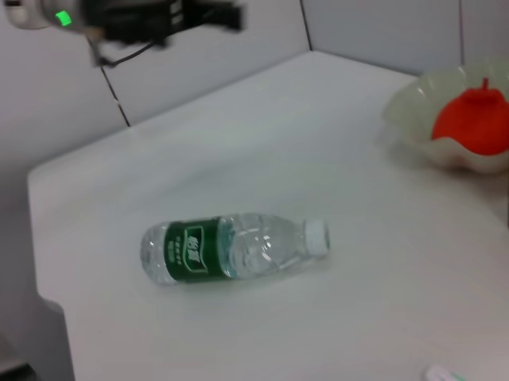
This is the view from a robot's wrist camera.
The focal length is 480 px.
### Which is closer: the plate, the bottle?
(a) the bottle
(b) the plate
(a)

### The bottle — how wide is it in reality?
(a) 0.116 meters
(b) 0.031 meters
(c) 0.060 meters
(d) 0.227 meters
(c)

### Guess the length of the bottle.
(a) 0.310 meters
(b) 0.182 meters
(b)

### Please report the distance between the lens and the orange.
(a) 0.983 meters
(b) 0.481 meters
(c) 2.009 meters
(b)

